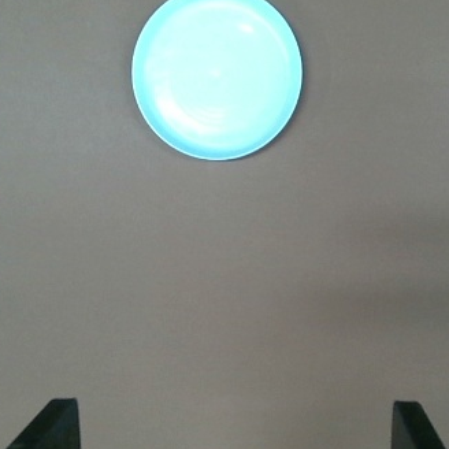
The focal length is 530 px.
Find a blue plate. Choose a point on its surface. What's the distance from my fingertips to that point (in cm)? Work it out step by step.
Where the fingertips would meet: pixel (235, 431), depth ≈ 16.4 cm
Blue plate: pixel (216, 73), depth ≈ 58.5 cm
Forward = object depth - fingertip depth = 58.5 - 16.4 = 42.1 cm
Right of the fingertips ≈ -4.7 cm
Down from the fingertips ≈ -23.6 cm
Total distance = sqrt(forward^2 + right^2 + down^2) = sqrt(42.1^2 + (-4.7)^2 + (-23.6)^2) = 48.5 cm
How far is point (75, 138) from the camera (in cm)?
60.3
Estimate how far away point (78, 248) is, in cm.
61.9
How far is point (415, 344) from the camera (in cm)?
62.6
